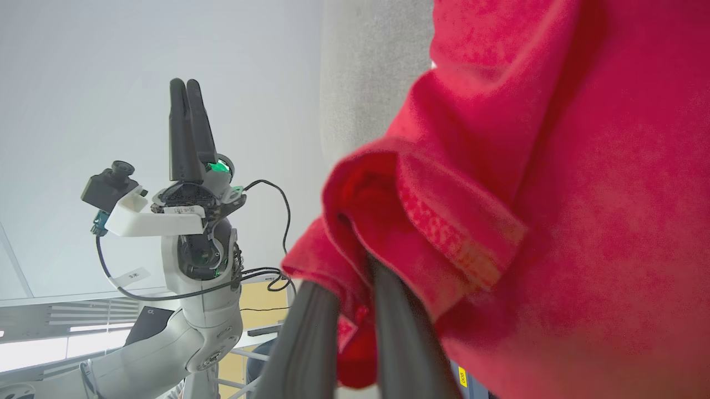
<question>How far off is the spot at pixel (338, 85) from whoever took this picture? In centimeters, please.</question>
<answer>38.2 cm</answer>
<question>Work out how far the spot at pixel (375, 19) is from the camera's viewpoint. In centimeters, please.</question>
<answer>26.2 cm</answer>
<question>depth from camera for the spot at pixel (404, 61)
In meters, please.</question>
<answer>0.216 m</answer>
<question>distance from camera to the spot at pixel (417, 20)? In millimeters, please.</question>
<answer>197 mm</answer>
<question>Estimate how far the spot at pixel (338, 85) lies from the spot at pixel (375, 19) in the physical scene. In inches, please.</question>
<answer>5.0 in</answer>
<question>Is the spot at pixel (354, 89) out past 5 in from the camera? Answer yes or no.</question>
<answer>yes</answer>
